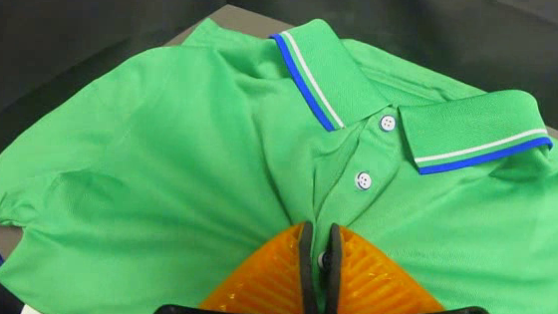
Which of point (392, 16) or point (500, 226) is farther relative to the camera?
point (392, 16)

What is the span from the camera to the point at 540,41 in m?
0.502

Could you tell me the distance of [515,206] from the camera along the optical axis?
161 millimetres

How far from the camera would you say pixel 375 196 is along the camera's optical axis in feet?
0.586

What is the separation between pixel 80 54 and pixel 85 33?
5.3 centimetres

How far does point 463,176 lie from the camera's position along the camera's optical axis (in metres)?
0.177

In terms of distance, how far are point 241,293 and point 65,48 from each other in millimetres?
675

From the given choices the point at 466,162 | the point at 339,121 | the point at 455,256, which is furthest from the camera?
the point at 339,121

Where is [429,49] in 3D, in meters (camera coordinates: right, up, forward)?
(0.365, 0.291, 0.674)

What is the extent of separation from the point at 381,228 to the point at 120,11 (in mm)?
683

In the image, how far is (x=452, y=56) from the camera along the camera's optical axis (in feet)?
2.150

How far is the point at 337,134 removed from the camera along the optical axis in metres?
0.202

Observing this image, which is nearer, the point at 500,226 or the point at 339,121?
the point at 500,226

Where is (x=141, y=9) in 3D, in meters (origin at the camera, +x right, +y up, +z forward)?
(-0.321, 0.348, 0.593)

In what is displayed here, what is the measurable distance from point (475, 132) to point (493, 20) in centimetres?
59.4

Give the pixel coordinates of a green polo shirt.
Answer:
(163, 180)

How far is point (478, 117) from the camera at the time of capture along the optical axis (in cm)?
17.7

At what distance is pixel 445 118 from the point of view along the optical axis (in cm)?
18.8

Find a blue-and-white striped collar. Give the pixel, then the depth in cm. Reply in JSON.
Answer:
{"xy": [471, 129], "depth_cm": 17.8}
